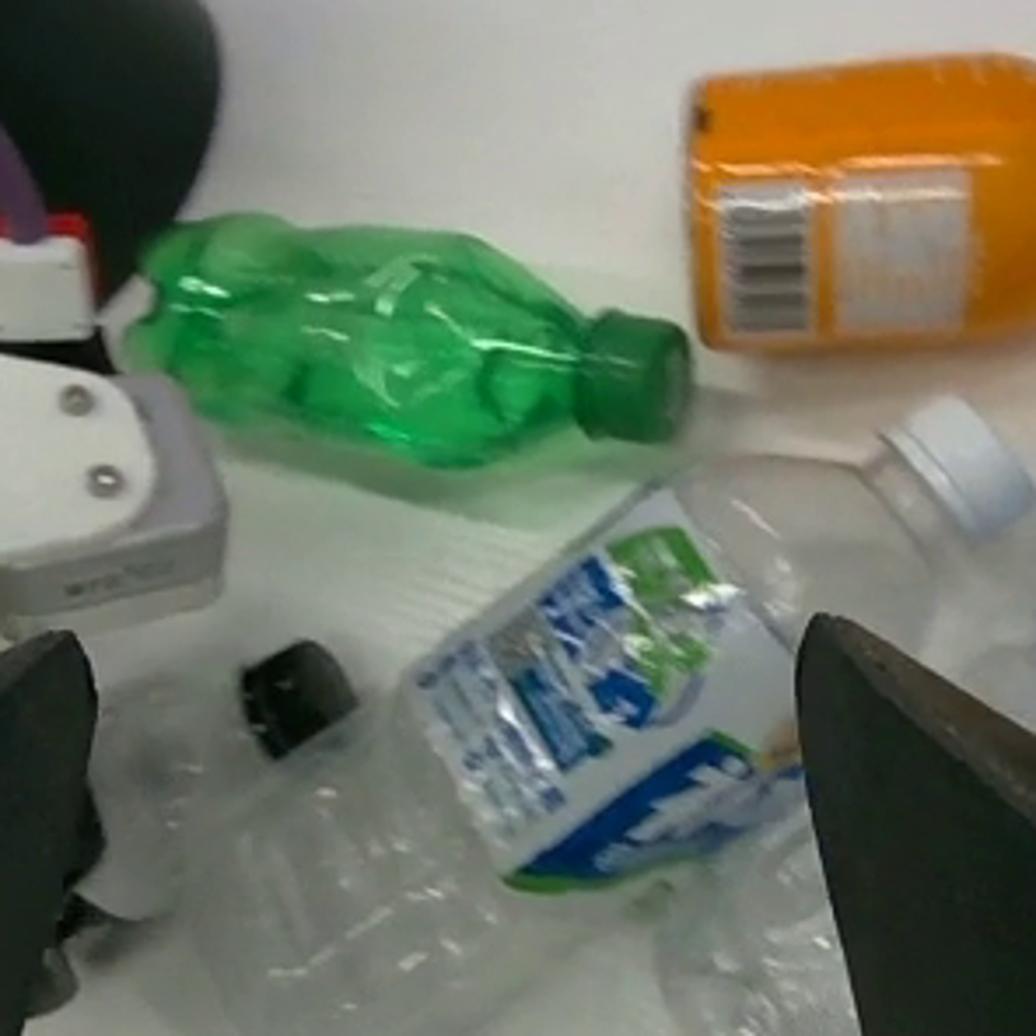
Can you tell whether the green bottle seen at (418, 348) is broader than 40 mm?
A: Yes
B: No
A
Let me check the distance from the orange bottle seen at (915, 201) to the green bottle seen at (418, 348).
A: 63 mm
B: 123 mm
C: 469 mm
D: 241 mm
B
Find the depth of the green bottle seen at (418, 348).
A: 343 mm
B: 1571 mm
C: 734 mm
A
